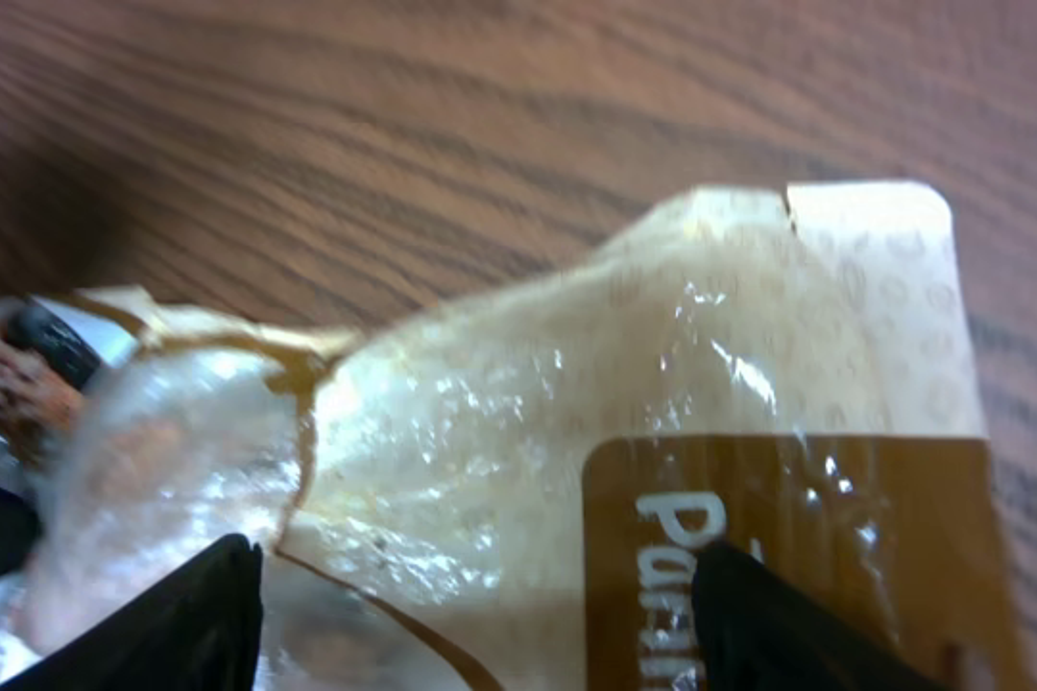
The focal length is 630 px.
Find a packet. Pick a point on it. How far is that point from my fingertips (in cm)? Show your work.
Where the fingertips would meet: pixel (492, 571), depth: about 9.5 cm
Packet: pixel (711, 386), depth: about 11.1 cm
Forward = object depth - fingertip depth = 11.1 - 9.5 = 1.6 cm
Right of the fingertips: about 3.9 cm
Down from the fingertips: about -2.7 cm
Total distance = sqrt(forward^2 + right^2 + down^2) = sqrt(1.6^2 + 3.9^2 + (-2.7)^2) = 5.0 cm
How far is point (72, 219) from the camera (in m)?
0.173
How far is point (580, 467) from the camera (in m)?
0.115
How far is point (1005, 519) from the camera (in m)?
0.104
